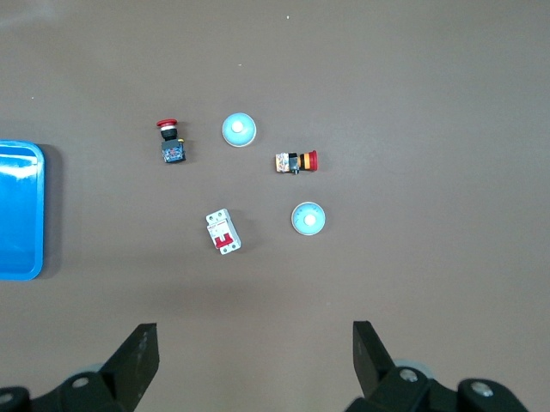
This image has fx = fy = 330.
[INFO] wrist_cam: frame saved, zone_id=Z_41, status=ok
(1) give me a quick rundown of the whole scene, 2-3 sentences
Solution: A few small parts are spread out on a plain grey-brown surface: two red-capped push-button-like parts, two light blue round pieces with bright centers, and a white breaker-like part with a red lever. A blue tray is partly in view on the left. Black gripper fingers show at the bottom corners.
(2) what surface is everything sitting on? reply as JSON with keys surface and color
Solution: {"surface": "plain, smooth flat surface", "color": "grey-brown"}
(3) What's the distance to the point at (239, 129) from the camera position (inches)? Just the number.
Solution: 23.8
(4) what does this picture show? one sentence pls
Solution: A top-down view from a gripper camera of small electrical-looking parts and light blue round pieces on a plain surface, with part of a blue tray at the left edge.
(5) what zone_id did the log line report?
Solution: Z_41
